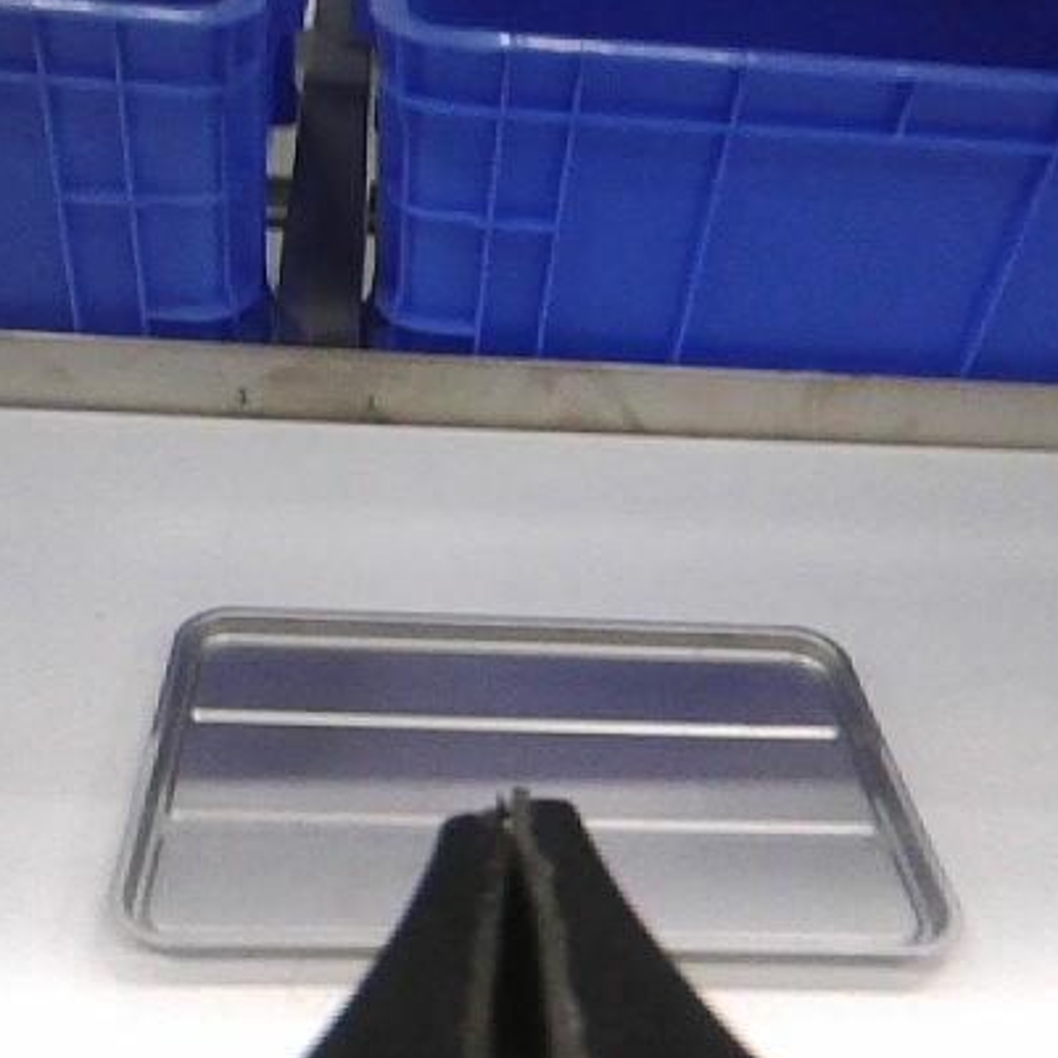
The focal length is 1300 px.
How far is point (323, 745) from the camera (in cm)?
41.3
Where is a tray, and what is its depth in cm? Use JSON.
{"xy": [721, 758], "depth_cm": 42.4}
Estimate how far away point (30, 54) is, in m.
0.485
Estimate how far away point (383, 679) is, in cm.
44.3
